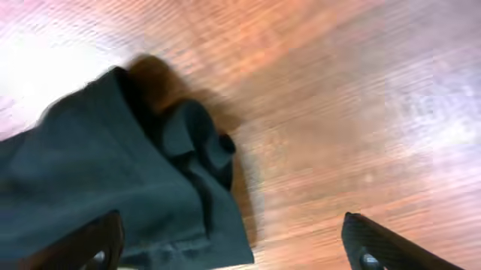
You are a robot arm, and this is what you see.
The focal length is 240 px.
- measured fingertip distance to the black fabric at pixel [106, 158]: 9.0 centimeters
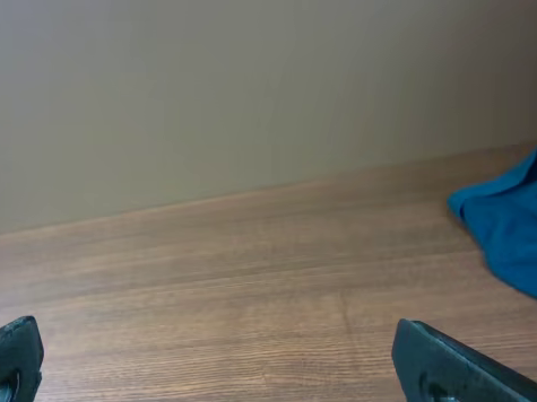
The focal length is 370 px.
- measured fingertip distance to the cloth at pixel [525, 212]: 43.7 centimeters
